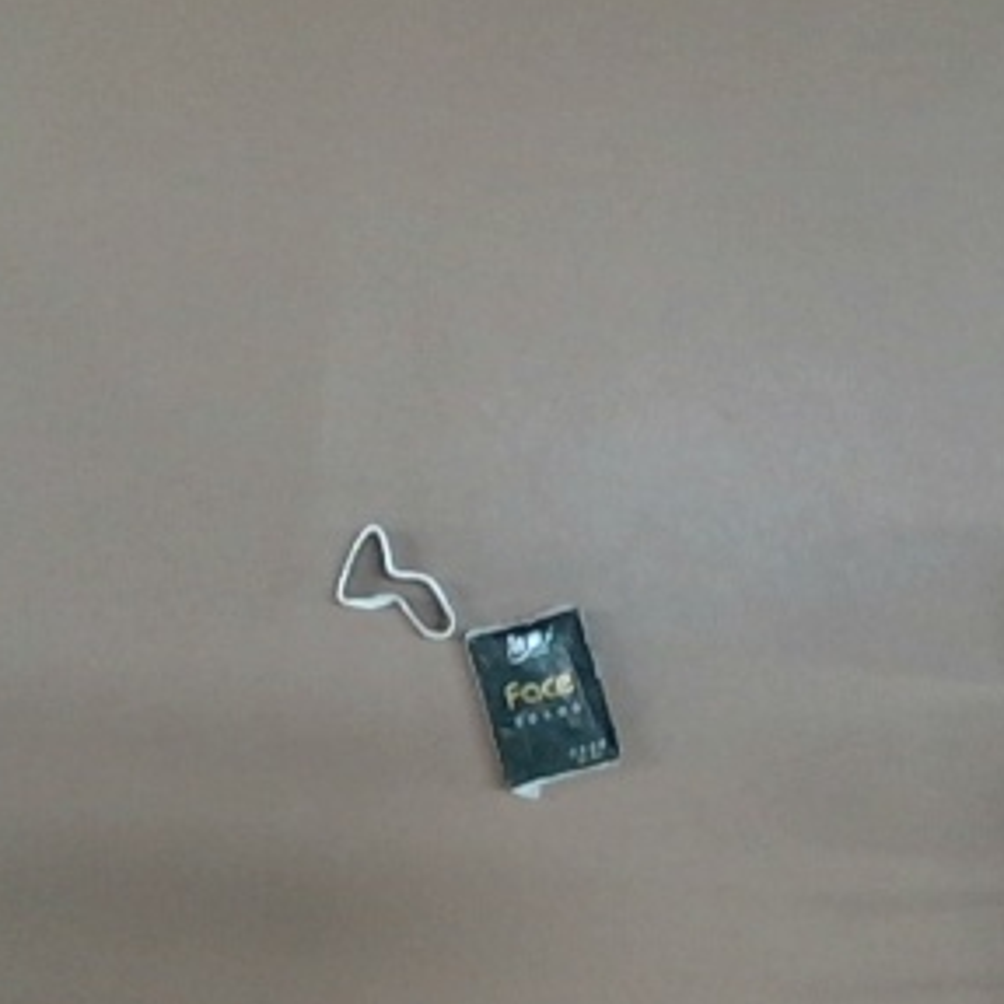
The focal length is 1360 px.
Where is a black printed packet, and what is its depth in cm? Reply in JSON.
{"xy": [533, 666], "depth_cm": 61.3}
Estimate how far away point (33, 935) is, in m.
0.637
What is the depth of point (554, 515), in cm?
63.6
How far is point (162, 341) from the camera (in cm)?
63.4
